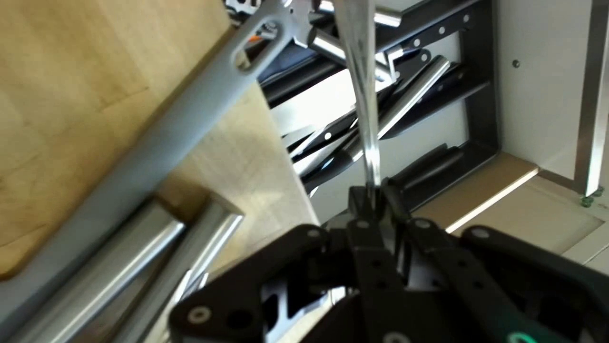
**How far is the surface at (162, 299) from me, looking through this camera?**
17.5 centimeters

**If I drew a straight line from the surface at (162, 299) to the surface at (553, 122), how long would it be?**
45.0 centimeters

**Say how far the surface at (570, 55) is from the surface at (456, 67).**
11.8 centimeters

